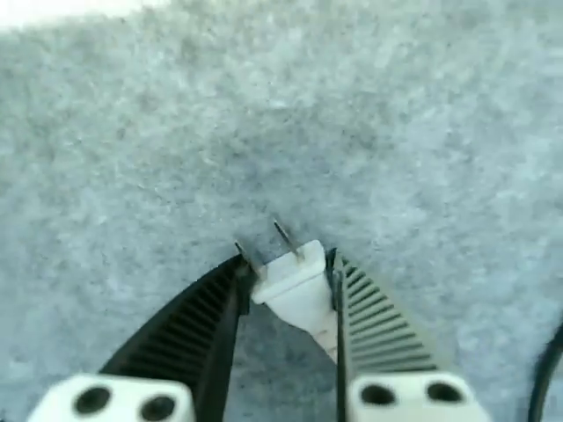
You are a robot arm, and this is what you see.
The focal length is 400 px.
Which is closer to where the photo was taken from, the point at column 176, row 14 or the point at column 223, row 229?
The point at column 176, row 14.
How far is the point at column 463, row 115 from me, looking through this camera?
Approx. 11.7 centimeters.
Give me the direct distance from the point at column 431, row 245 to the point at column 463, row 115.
Approx. 4.3 centimeters.
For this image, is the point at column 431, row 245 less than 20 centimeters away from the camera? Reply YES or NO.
YES.
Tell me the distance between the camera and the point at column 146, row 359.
Approx. 8.5 centimeters.
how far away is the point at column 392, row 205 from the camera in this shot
Approx. 12.8 centimeters.
